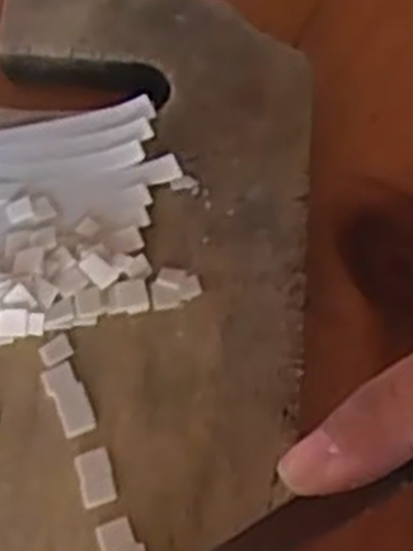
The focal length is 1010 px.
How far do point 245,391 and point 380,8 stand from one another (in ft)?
0.49

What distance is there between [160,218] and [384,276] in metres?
0.06

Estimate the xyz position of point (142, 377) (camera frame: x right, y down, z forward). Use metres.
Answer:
(-0.014, 0.023, 0.228)

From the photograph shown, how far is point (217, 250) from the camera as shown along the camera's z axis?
246mm

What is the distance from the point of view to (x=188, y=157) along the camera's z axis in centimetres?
25.9

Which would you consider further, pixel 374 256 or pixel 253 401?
pixel 374 256

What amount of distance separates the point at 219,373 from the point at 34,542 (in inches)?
2.15

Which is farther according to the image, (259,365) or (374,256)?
(374,256)

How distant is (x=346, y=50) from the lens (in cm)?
30.7

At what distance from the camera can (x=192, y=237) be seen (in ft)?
0.81

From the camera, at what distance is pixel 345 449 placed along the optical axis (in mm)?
187

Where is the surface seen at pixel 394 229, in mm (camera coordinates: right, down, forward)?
(48, -12, 268)

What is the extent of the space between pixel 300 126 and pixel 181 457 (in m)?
0.10

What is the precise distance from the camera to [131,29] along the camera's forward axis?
0.929ft

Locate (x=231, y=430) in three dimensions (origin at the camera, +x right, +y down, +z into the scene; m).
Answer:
(0.005, 0.034, 0.222)

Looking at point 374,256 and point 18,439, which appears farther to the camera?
point 374,256

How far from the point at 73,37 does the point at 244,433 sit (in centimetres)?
12.5

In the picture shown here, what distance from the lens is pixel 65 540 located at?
208mm

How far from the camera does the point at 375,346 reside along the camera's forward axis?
249mm

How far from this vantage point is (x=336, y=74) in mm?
301
